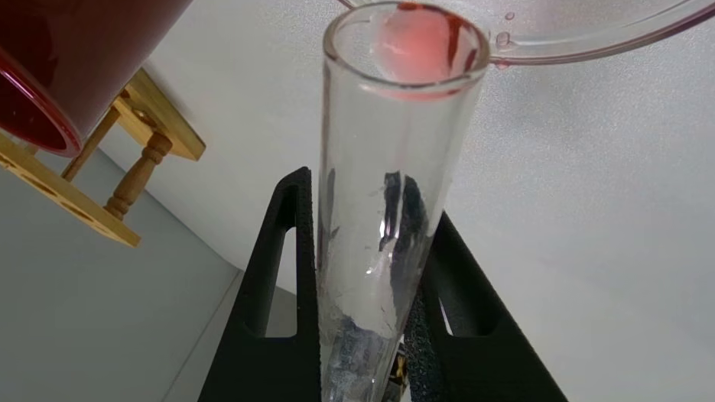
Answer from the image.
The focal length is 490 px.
[request] please estimate depth for the container located at (515, 7)
Don't use digits.
[reply] ten centimetres
[request] please estimate depth for the surface at (647, 364)
Don't use digits.
[reply] thirty-one centimetres
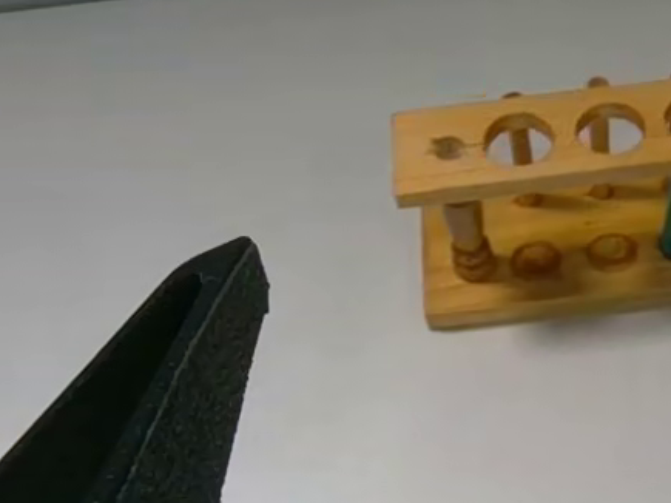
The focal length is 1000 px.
[request] please estimate depth for the surface at (446, 239)
Don't use digits.
[reply] forty centimetres
[request] please estimate depth for the surface at (201, 344)
Don't use digits.
[reply] eleven centimetres
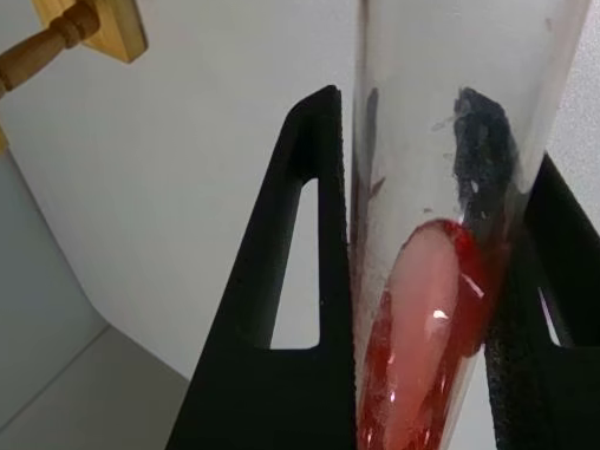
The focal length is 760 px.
[request] please estimate depth for the surface at (17, 354)
Don't use digits.
[reply] seventy centimetres
[request] please estimate depth for the surface at (189, 285)
Don't use digits.
[reply] fifty-four centimetres
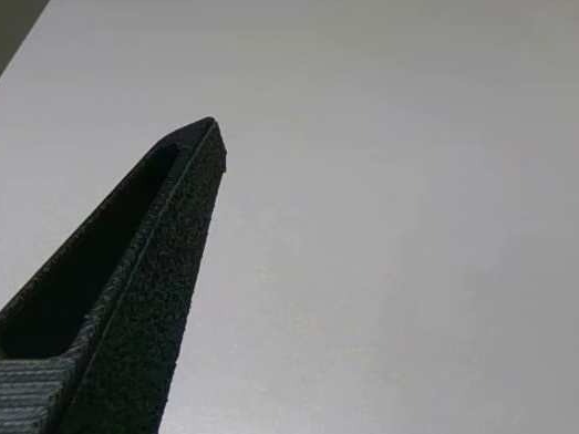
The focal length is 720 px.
[request] please estimate depth for the surface at (65, 101)
Don't use digits.
[reply] forty-nine centimetres
[request] please estimate depth for the surface at (548, 330)
Don't use digits.
[reply] thirty-one centimetres
